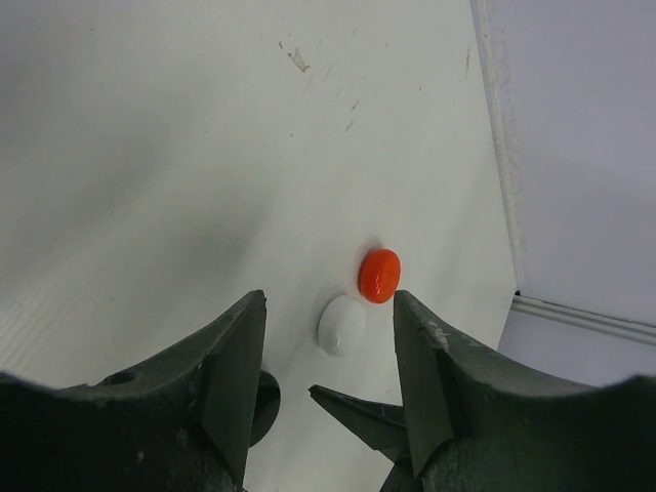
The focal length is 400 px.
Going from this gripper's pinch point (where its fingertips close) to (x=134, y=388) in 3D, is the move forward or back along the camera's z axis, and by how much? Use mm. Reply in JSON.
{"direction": "back", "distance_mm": 84}

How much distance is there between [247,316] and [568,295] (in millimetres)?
950

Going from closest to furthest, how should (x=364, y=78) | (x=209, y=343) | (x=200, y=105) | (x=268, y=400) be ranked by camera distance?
(x=209, y=343), (x=200, y=105), (x=268, y=400), (x=364, y=78)

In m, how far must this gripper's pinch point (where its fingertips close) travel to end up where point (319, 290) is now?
0.155

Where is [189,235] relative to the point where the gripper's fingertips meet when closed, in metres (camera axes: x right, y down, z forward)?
(-0.071, -0.024, 0.054)

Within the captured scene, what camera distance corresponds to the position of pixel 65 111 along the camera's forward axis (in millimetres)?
149

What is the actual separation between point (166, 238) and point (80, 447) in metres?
0.160

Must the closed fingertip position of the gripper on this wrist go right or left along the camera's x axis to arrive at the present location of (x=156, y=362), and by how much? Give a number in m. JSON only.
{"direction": "left", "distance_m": 0.035}

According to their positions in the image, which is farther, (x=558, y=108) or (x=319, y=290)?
(x=558, y=108)

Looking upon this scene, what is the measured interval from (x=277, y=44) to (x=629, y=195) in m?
0.570

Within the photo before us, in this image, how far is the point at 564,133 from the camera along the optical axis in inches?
20.73

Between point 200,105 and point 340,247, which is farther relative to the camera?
point 340,247

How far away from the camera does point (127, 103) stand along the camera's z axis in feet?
0.546

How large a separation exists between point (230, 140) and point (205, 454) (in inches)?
6.66

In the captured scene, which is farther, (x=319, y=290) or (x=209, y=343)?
(x=319, y=290)

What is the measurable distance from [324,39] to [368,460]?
0.415 meters

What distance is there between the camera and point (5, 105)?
135 mm

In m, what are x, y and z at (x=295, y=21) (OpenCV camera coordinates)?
(-0.023, -0.132, 0.234)

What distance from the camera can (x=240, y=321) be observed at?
10.9cm

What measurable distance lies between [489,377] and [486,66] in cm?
51.2

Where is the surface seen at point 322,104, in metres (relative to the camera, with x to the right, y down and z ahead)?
(-0.008, -0.095, 0.267)

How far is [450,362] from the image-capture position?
0.272 ft

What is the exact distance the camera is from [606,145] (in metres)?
0.511

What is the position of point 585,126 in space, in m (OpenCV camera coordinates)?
(0.320, -0.151, 0.503)

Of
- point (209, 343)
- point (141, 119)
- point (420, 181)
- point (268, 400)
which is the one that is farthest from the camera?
point (420, 181)

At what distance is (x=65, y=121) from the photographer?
150 millimetres

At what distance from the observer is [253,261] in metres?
0.243
